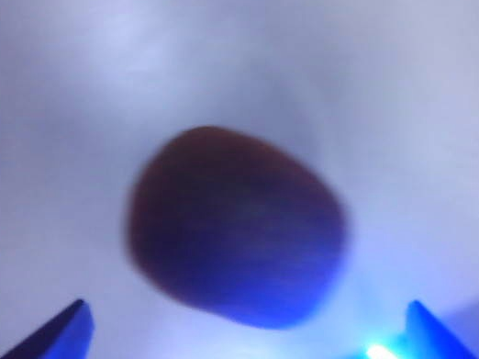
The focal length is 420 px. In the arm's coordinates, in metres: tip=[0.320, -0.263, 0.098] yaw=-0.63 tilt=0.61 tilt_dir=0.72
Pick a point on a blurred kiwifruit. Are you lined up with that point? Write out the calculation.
Blurred kiwifruit: pixel (236, 226)
Where the gripper would land if it went straight down: (235, 250)
Offset right in the image ≈ -0.001 m
Offset up in the image ≈ 0.009 m
Image right, in the arm's axes = (cos(yaw), sin(yaw)) = (cos(-0.63), sin(-0.63)) = (0.808, -0.589)
Image up, in the arm's axes = (-sin(yaw), cos(yaw)) = (0.589, 0.808)
Move = offset right × image right + offset up × image up = -0.001 × (0.808, -0.589) + 0.009 × (0.589, 0.808) = (0.004, 0.008) m
New position = tip + move = (0.320, -0.263) + (0.004, 0.008) = (0.324, -0.255) m
Length of the move = √(0.004² + 0.008²) = 0.009 m
Lined up (within 0.02 m)? 0.009 < 0.02, so yes
